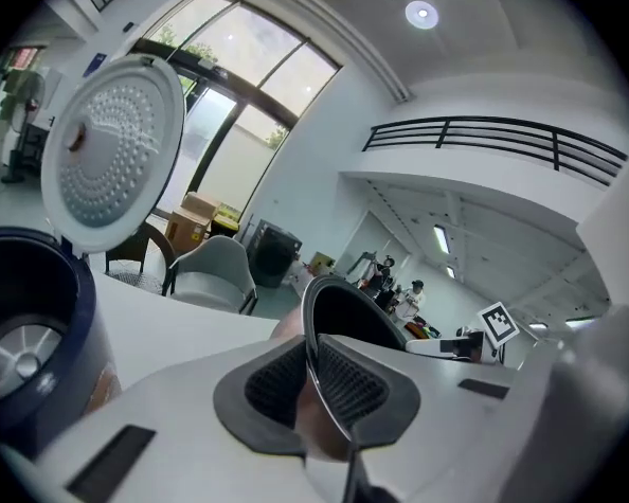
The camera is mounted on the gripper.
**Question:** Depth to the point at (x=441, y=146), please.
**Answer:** I'd estimate 205.9 cm.

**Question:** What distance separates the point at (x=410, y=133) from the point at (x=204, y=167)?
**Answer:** Just about 413.2 cm.

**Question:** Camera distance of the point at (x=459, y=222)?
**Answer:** Somewhere near 247.1 cm.

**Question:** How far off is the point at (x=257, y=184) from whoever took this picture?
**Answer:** Approximately 310.9 cm.

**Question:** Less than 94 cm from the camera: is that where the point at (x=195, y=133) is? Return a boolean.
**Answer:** False

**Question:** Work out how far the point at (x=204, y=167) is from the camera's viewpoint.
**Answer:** 255.3 cm, roughly.

